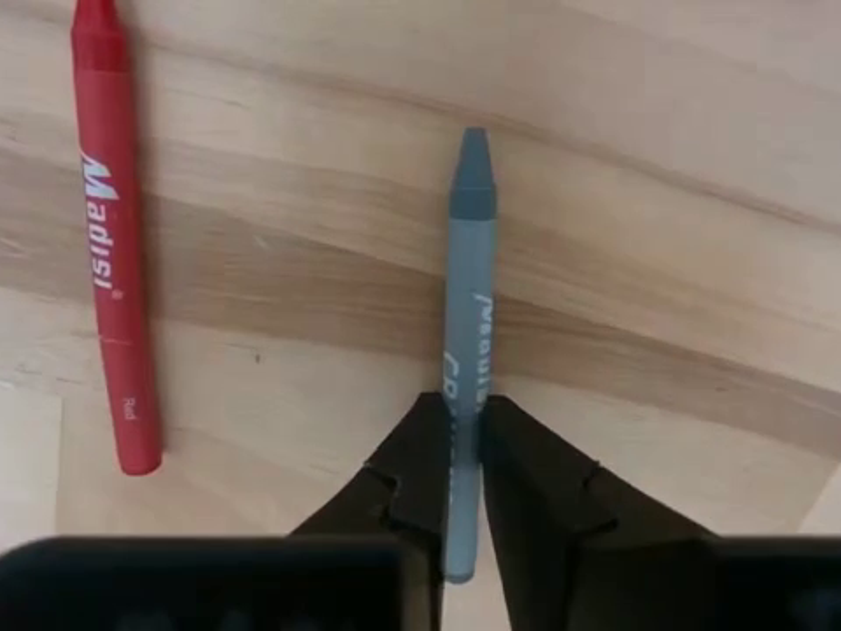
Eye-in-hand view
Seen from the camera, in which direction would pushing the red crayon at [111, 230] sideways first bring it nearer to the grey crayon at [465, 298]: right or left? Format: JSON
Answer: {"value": "right"}
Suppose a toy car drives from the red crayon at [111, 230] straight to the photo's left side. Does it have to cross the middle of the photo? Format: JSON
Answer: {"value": "no"}
